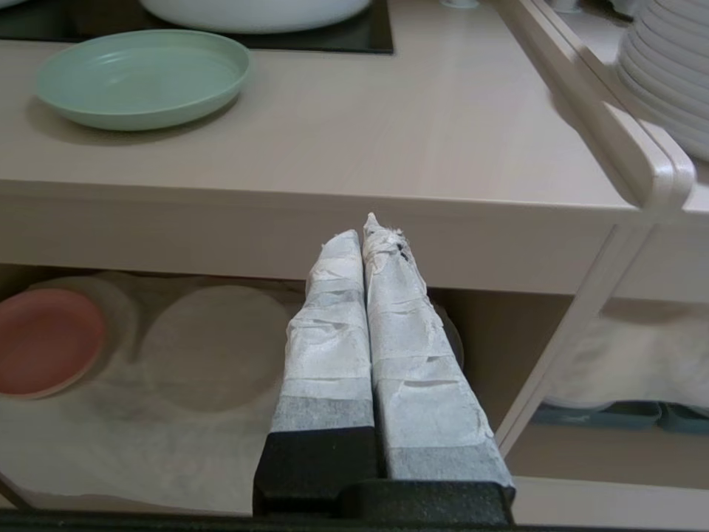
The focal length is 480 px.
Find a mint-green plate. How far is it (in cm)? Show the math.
Position in the image: (138, 80)
Edges: (36, 90), (247, 70)
Size in pixels = sqrt((247 - 36)^2 + (90 - 70)^2) = 212 px
Actual size: about 18.2 cm
Distance = focal length * actual size / size in pixels = 480 * 18.2 / 212 = 41.2 cm
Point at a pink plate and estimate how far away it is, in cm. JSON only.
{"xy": [33, 344], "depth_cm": 73.0}
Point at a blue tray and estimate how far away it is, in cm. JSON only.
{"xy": [631, 414], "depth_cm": 71.2}
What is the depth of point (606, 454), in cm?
69.2
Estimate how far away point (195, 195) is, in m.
0.338
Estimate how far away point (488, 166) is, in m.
0.365
